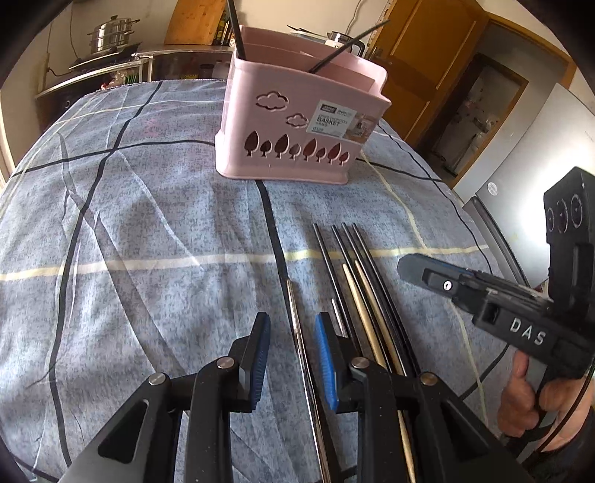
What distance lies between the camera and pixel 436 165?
2.934 meters

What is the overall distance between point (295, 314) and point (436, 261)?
3.87 inches

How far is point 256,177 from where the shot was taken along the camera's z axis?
0.689 feet

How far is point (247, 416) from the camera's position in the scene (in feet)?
0.304

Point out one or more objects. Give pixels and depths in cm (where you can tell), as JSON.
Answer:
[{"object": "steel pot", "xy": [110, 35]}, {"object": "tablecloth", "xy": [129, 241], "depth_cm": 12.9}, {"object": "pink chopstick basket", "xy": [298, 123], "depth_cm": 17.9}]

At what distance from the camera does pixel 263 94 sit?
0.148 m

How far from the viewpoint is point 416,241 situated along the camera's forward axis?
230 millimetres

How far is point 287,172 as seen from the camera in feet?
0.728

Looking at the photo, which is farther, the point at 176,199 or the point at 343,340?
the point at 176,199

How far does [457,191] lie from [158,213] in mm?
3083

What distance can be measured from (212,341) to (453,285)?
143mm

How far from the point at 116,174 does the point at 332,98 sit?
20.6 centimetres

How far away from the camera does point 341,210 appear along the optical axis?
0.218 meters

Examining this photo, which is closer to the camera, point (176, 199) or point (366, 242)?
point (176, 199)

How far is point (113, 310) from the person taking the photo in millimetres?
99

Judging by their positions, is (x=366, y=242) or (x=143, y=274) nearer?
(x=143, y=274)

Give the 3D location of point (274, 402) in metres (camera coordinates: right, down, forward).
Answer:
(-0.012, 0.087, 0.102)

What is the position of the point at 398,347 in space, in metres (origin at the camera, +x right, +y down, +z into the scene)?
(0.076, 0.077, 0.145)
